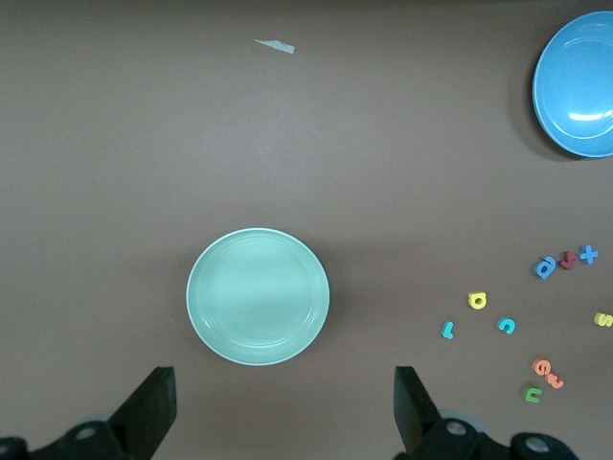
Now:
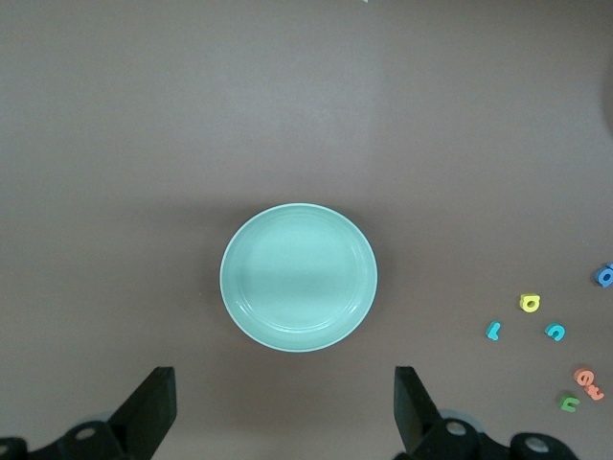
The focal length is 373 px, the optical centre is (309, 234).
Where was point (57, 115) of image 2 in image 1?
[36, 172]
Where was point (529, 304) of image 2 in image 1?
[476, 301]
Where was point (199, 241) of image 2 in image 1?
[167, 270]
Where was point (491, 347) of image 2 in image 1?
[449, 346]
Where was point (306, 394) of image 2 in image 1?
[278, 406]
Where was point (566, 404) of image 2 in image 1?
[529, 395]
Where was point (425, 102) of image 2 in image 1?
[354, 130]
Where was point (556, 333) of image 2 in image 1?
[507, 326]
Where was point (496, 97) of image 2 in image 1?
[416, 119]
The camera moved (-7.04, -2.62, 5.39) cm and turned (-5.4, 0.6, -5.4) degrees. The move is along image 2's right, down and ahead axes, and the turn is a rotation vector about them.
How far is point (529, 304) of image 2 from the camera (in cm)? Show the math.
Match in image 1: (476, 301)
Lens distortion: small
With the camera's turn undone = (476, 301) rotated by (5.4, -0.6, 5.4) degrees = (464, 280)
Shift in x = 464 - 529 = -65 px
Pixels from centre = 464 - 309 = 155 px
Depth = (focal length * move right - pixels from centre * move ahead) / shift = (373 * (-7.04) - 155 * 5.39) / (-65) = (-2625.92 - 835.45) / (-65) = -3461.37 / (-65) = 53.3 cm
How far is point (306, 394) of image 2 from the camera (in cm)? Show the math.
Match in image 1: (278, 406)
Lens distortion: small
With the camera's turn undone = (278, 406) rotated by (5.4, -0.6, 5.4) degrees = (261, 362)
Shift in x = 261 - 306 = -45 px
Pixels from centre = 261 - 309 = -48 px
Depth = (focal length * move right - pixels from centre * move ahead) / shift = (373 * (-7.04) - (-48) * 5.39) / (-45) = (-2625.92 - (-258.72)) / (-45) = -2367.2 / (-45) = 52.6 cm
